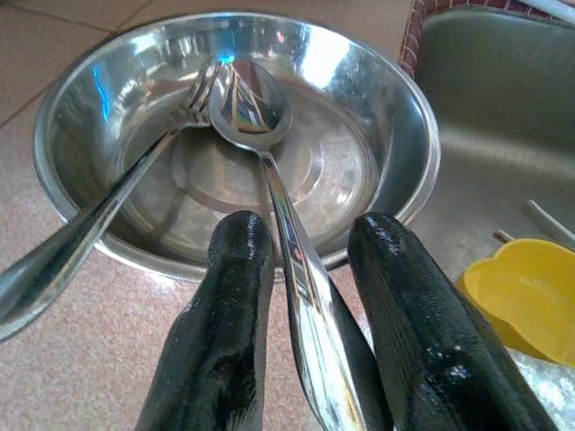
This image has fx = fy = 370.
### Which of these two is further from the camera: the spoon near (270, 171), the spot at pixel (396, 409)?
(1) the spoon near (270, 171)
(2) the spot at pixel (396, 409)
(1) the spoon near (270, 171)

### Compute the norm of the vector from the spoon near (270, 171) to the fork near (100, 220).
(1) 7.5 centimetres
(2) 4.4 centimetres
(1) 7.5 centimetres

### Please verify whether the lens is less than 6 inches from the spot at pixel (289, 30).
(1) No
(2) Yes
(1) No

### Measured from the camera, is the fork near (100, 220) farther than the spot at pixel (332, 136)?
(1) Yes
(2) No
(2) No

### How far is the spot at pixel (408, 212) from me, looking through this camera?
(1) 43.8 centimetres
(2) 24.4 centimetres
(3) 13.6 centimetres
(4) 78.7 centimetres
(3) 13.6 centimetres

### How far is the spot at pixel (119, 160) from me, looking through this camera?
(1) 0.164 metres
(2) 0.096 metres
(1) 0.164 metres

